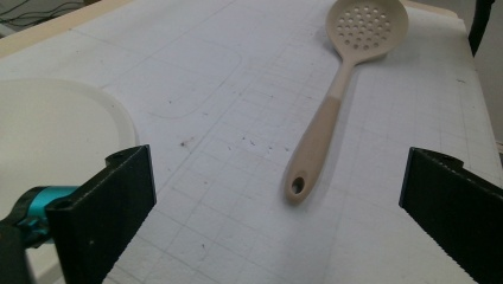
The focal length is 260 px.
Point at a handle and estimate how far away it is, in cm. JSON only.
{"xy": [304, 168], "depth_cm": 19.4}
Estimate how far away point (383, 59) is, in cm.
35.4
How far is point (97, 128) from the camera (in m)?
0.214
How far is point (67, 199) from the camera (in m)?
0.055
